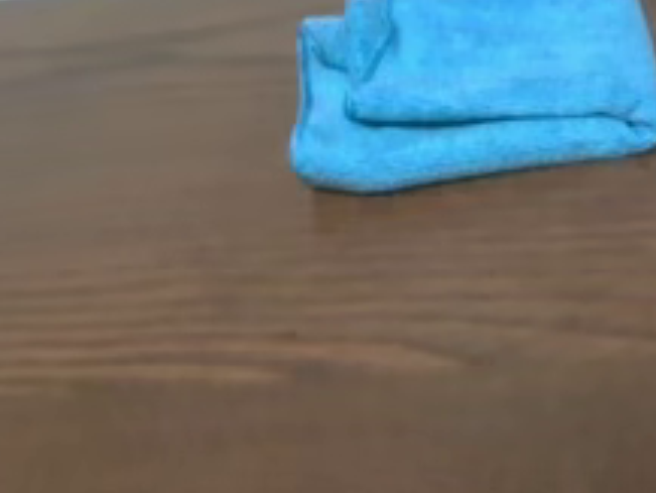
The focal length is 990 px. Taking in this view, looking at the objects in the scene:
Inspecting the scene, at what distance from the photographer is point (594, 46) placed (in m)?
0.42

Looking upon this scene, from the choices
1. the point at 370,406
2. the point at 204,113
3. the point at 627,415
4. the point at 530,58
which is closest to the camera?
the point at 627,415

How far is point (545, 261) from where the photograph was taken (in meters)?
0.35

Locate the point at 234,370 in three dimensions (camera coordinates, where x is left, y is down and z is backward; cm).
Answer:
(3.1, 4.3, -35.1)

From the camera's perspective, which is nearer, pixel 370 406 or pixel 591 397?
pixel 591 397

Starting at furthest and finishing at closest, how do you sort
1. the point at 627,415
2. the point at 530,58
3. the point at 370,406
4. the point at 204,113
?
1. the point at 204,113
2. the point at 530,58
3. the point at 370,406
4. the point at 627,415

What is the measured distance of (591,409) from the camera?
0.977ft

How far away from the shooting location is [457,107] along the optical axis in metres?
0.40

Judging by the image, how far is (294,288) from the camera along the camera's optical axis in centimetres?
37.9

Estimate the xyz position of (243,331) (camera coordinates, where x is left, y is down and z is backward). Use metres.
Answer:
(0.029, 0.031, -0.367)

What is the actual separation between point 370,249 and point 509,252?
0.182ft

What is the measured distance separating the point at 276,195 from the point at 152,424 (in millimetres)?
125

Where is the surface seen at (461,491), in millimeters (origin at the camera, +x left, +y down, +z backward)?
(-40, 72, -288)

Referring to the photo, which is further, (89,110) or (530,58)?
(89,110)

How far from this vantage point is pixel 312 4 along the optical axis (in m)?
0.57

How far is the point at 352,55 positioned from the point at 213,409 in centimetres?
18.3

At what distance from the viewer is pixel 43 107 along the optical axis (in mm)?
543

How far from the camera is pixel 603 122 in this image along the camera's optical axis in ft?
1.29

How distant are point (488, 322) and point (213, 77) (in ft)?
0.82

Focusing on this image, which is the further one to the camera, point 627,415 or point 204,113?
point 204,113

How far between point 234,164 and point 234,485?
18.2 centimetres

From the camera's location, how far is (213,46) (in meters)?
0.56

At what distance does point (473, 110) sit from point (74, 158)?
200 mm
